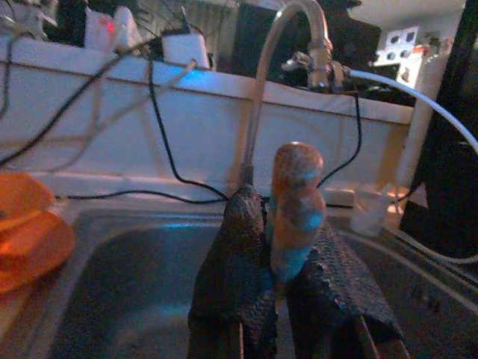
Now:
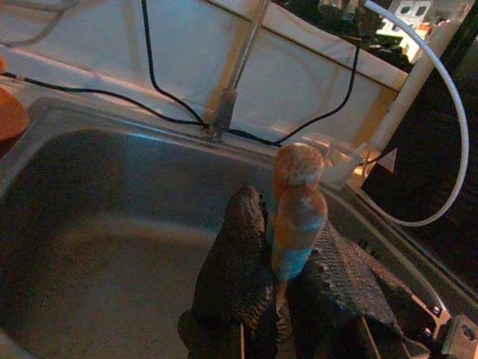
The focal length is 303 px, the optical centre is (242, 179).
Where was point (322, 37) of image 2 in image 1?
[320, 97]
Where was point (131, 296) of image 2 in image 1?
out of view
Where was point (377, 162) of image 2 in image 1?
[408, 199]
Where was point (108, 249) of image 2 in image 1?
[159, 344]
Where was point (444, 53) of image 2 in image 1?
[441, 84]
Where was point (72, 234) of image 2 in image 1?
[123, 335]
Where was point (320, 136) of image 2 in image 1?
[343, 184]
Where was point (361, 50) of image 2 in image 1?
[359, 98]
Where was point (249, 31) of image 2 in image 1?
[253, 108]
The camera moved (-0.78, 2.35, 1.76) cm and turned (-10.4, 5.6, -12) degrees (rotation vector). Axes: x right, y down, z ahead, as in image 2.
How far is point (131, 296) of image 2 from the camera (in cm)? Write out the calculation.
Match in image 1: out of view, so can't triangulate
Depth by eye ≈ 40.8 cm
